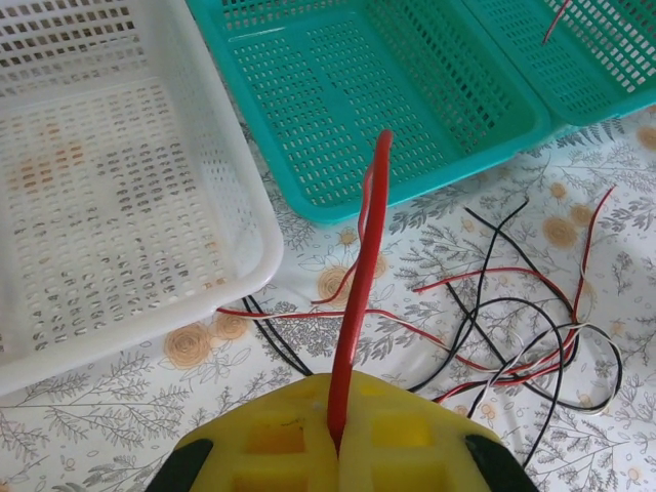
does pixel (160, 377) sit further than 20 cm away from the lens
Yes
